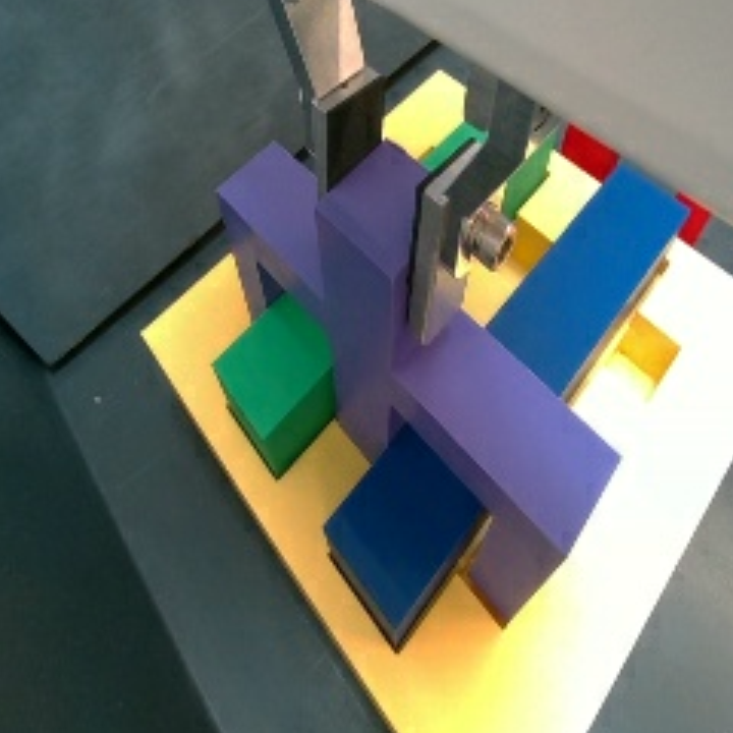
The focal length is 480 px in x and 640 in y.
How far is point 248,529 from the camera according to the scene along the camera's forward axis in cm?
25.4

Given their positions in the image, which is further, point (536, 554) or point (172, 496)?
point (172, 496)

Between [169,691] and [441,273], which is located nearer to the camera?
[441,273]

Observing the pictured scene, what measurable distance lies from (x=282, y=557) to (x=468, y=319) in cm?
11.1

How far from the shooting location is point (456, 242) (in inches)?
4.36

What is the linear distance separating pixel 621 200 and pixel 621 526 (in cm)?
11.6

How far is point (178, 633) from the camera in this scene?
0.235 m

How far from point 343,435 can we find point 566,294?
10.8 cm

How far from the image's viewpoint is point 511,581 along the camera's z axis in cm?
16.3

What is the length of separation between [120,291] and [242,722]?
21.4 centimetres

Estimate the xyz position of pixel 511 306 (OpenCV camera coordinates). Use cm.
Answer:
(6.2, -1.9, 20.7)

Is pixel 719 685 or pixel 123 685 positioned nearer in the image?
pixel 123 685

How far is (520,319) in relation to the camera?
20.4 centimetres

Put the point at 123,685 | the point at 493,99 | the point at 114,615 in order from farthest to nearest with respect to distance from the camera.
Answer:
the point at 114,615, the point at 123,685, the point at 493,99

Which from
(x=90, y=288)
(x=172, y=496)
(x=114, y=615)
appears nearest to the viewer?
(x=114, y=615)

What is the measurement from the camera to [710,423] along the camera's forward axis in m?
0.209

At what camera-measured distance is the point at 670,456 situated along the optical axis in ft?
0.670

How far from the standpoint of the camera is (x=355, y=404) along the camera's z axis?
0.190 m

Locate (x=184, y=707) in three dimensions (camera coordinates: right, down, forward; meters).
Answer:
(-0.081, 0.114, 0.211)

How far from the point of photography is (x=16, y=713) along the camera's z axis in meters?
0.147

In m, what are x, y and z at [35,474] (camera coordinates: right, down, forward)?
(-0.163, 0.040, 0.230)

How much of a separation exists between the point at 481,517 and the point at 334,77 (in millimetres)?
125

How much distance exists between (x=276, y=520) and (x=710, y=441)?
18.7cm
